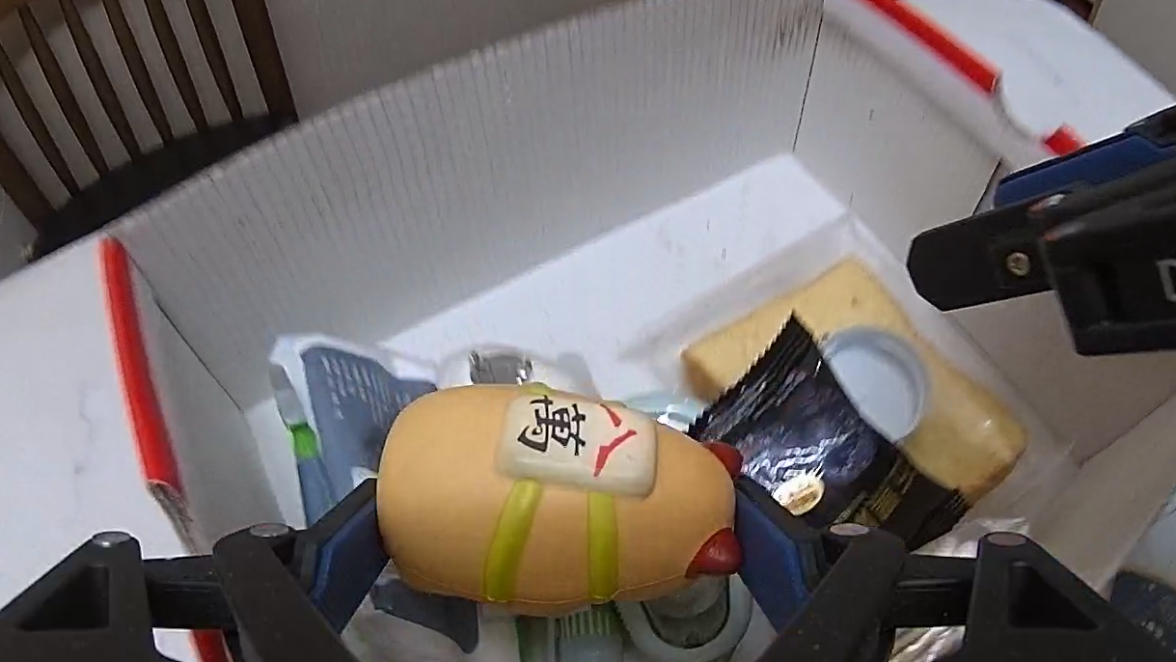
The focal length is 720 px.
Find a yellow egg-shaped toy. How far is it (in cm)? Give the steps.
Location: (520, 497)
Edges: (377, 500), (733, 500)
Size in the image = 733 - 377 = 356 px
Physical size ≈ 6.7 cm
Depth = focal length · physical size / size in the image = 720 · 6.7 / 356 = 13.6 cm
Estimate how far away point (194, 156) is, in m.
0.855
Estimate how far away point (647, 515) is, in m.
0.125
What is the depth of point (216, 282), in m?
0.213
